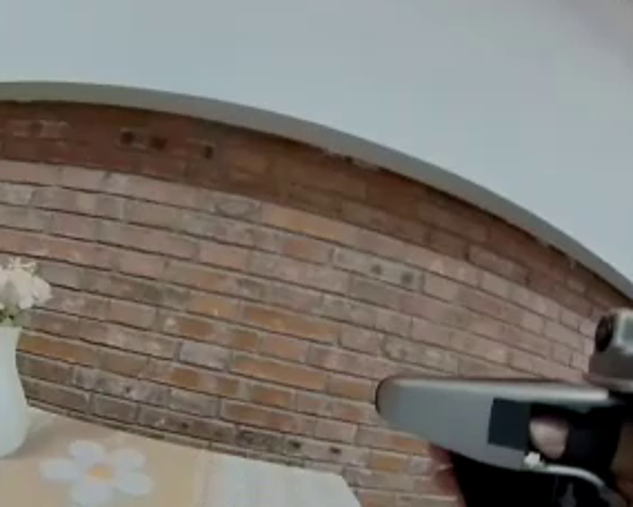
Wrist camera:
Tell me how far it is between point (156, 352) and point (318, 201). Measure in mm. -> About 514 mm.
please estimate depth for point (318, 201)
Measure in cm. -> About 82.3 cm.
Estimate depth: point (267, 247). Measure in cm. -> About 77.4 cm.
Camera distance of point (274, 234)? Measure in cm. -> About 78.3 cm.
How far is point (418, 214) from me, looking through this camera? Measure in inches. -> About 35.4 in.
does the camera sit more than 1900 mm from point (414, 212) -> No.
